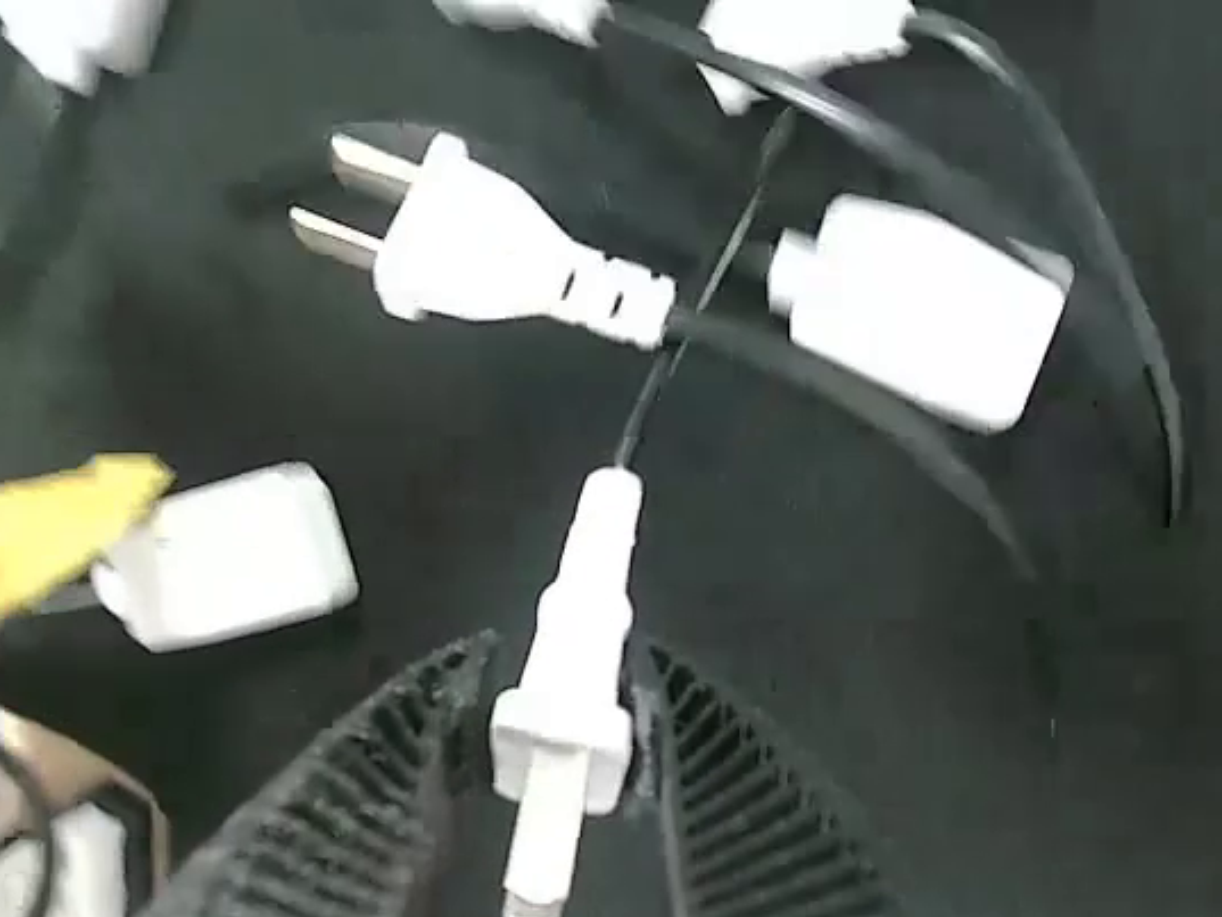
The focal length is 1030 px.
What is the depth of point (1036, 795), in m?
0.233
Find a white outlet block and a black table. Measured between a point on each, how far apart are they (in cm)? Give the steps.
White outlet block: pixel (925, 308), depth ~ 20.3 cm
Black table: pixel (1170, 754), depth ~ 22.9 cm
Offset across the image ~ 11.2 cm
Depth offset = 22.9 - 20.3 = 2.6 cm
Total distance = sqrt(offset across the image**2 + depth offset**2) = sqrt(11.2**2 + 2.6**2) = 11.5 cm
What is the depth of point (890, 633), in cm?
23.3
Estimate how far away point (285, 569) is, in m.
0.231
